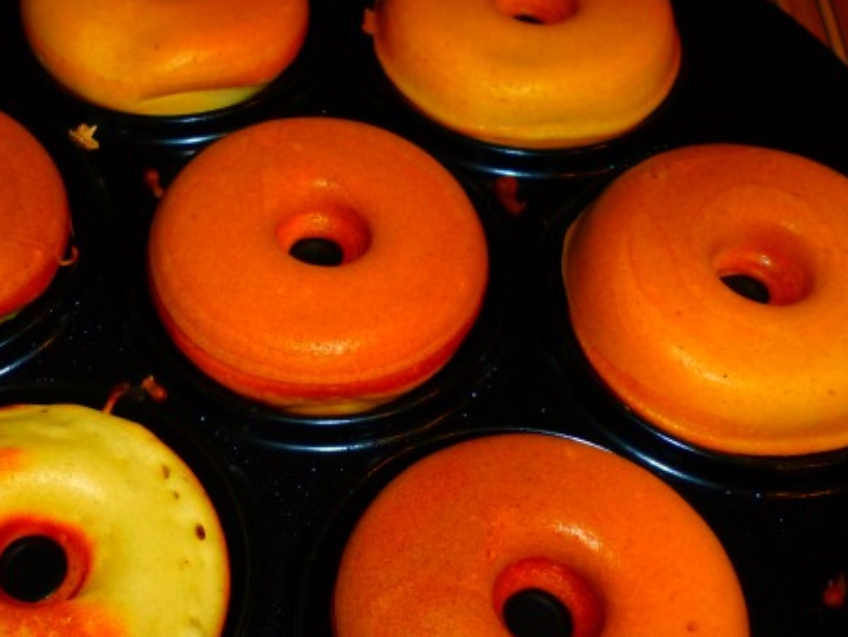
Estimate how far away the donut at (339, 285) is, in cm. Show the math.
Edge pixels: (146, 265), (489, 265)
True size ≈ 7.4 cm
Size in the image = 489 - 146 = 343 px
Focal length ≈ 1100 px
Distance from the camera = focal length * true size / size in the image = 1100 * 7.4 / 343 = 23.7 cm
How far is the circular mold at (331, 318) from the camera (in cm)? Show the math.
Edge pixels: (146, 347), (521, 271)
True size ≈ 8.6 cm
Size in the image = sqrt((521 - 146)^2 + (347 - 271)^2) = 383 px
Distance from the camera = focal length * true size / size in the image = 1100 * 8.6 / 383 = 24.7 cm
